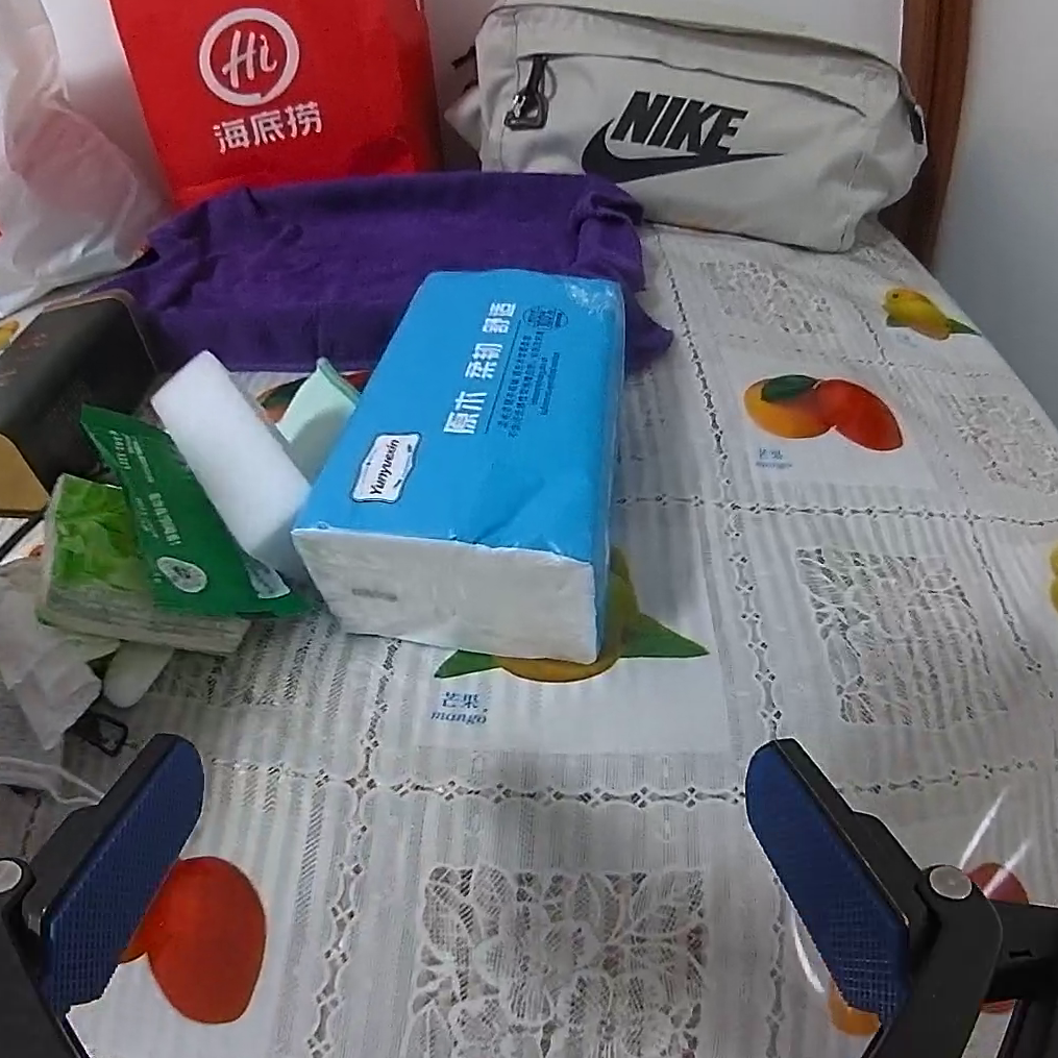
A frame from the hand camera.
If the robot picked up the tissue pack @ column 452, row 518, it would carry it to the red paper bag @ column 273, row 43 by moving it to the left in the frame.
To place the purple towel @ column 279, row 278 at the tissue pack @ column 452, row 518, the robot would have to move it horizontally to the right in the image.
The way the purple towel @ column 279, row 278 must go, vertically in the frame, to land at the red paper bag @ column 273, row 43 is up.
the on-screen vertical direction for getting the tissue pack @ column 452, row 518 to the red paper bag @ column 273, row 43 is up
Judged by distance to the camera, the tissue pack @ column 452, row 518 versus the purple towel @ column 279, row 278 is closer.
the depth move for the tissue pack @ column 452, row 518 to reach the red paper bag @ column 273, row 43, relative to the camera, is farther
